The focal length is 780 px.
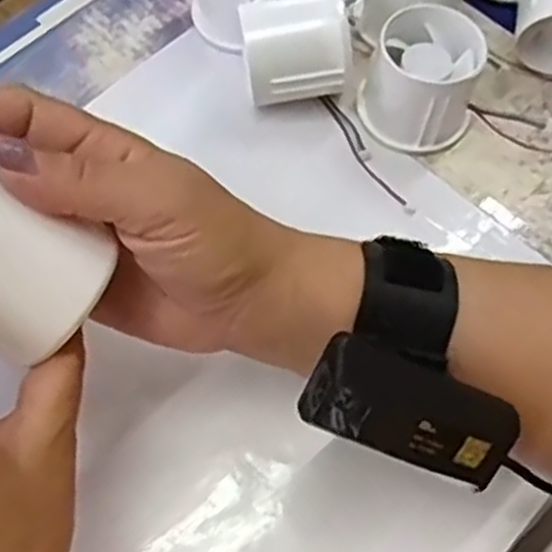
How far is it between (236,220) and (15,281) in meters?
0.08

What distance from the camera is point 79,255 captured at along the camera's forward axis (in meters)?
0.25

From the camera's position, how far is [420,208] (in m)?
0.39

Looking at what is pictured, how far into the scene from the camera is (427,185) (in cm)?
39.6

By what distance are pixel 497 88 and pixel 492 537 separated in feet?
0.77

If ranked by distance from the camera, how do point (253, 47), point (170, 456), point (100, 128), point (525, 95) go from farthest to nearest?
1. point (525, 95)
2. point (253, 47)
3. point (170, 456)
4. point (100, 128)

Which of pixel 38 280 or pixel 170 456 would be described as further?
pixel 170 456

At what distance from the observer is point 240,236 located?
10.72 inches

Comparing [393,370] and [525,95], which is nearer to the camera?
[393,370]

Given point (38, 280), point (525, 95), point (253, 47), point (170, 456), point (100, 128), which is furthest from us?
point (525, 95)

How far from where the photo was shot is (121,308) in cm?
29.1

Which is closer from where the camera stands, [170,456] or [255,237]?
[255,237]

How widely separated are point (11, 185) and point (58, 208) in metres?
0.02

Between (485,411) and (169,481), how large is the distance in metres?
0.14

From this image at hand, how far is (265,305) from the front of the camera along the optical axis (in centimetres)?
28.3

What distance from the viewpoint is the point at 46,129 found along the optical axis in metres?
0.26

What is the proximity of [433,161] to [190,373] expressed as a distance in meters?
0.17

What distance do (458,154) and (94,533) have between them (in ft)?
0.83

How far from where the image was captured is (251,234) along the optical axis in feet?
0.91

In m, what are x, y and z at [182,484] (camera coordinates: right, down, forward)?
(-0.040, 0.089, 0.335)

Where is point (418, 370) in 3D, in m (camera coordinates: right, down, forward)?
(0.048, 0.032, 0.269)

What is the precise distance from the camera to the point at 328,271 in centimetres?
29.2

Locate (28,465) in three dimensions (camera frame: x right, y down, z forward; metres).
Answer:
(-0.075, 0.057, 0.235)
